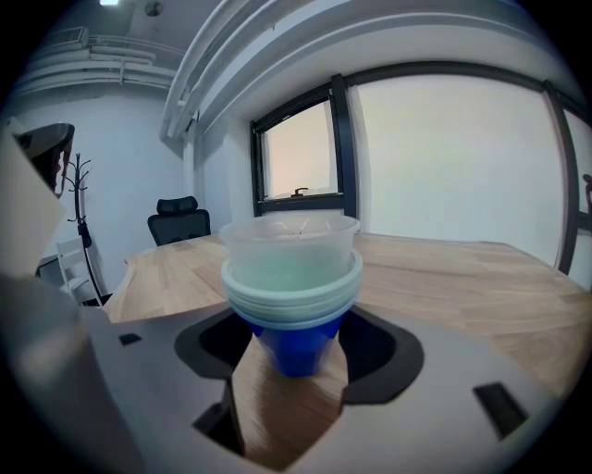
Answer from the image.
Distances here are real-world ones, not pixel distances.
The vector from the point at column 302, row 174 to the point at column 228, row 147 has a length of 73.2 cm.
The point at column 204, row 167 has a depth from the camera of 149.1 cm.
The distance from the camera to the point at column 228, row 147 is 109.0 cm.
Of the pair the point at column 215, row 223 and the point at column 302, row 174, the one farther out is the point at column 215, row 223.
From the lens, the point at column 240, row 154 is about 118.0 cm away.
